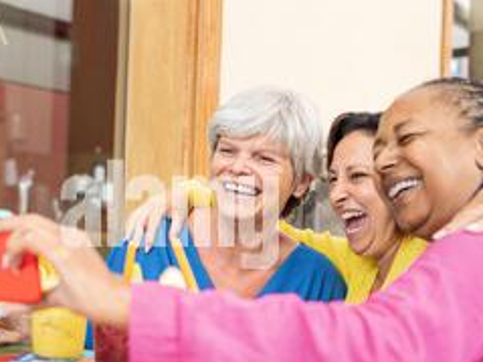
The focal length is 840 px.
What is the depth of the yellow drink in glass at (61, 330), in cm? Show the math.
Edge pixels: (29, 333), (86, 333)
Actual span ≈ 10.0 cm
Span in pixels = 86 - 29 = 57 px
Depth = focal length · actual span / span in pixels = 840 · 10.0 / 57 = 147.4 cm
